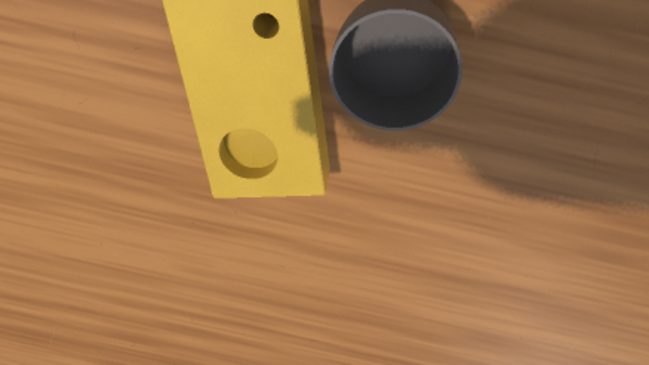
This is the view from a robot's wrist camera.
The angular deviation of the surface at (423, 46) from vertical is 90 degrees.
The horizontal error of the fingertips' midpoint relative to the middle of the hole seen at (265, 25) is 2.7 centimetres.
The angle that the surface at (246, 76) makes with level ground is 0 degrees.
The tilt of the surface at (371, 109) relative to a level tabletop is 87 degrees.
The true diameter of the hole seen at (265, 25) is 0.9 centimetres.
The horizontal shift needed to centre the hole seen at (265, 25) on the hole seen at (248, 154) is 5.1 centimetres.
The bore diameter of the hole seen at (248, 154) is 2.2 centimetres.
